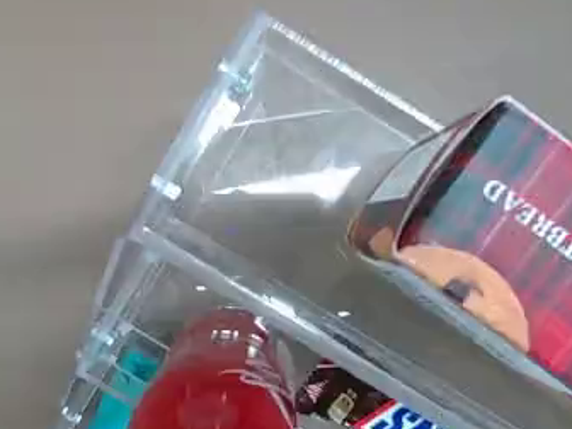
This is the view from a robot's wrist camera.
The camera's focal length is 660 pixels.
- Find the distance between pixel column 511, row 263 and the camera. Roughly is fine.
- Somewhere near 14 centimetres.
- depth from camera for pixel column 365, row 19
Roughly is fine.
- The camera is 37 centimetres from pixel column 365, row 19.
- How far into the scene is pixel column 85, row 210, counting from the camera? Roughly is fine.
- 36 centimetres.
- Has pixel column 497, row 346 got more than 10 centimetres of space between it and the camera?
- Yes.
